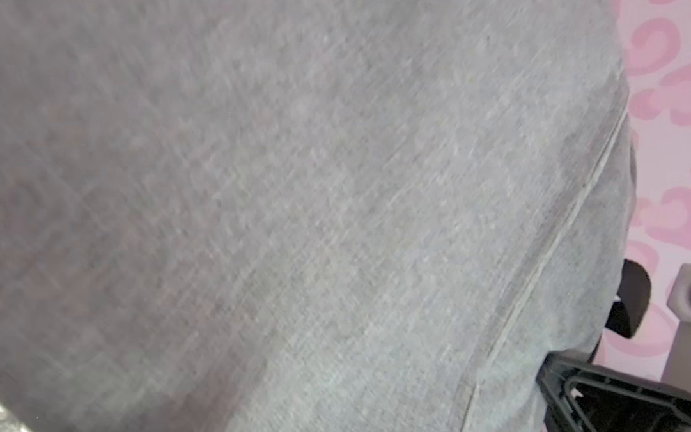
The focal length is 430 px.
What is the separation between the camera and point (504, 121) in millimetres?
193

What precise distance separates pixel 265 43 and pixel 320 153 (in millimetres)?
30

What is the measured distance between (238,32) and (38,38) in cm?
4.3

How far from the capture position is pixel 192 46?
93mm

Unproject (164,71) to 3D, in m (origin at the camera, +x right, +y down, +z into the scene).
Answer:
(-0.039, -0.029, 0.089)

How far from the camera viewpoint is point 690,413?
25.6cm

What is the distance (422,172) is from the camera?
0.510 ft

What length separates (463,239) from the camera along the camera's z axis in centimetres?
17.9

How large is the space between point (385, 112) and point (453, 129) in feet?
0.124

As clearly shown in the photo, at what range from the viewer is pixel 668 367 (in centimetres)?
30.0

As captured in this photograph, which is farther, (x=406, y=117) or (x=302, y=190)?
(x=406, y=117)

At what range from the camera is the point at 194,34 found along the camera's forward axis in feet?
0.306

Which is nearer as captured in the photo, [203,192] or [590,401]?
[203,192]

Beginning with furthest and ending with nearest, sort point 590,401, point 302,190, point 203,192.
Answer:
point 590,401
point 302,190
point 203,192

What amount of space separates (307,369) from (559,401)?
17.7cm

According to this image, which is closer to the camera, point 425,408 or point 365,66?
point 365,66

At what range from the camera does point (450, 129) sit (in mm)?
166

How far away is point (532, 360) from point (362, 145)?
0.534 ft

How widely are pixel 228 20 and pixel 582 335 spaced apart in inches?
10.25

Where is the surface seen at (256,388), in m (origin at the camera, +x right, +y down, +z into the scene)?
(-0.024, 0.045, 0.112)

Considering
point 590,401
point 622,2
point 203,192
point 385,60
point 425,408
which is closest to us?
point 203,192

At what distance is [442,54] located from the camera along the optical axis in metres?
0.158

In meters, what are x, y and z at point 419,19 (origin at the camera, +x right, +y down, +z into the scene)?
(0.020, -0.056, 0.148)
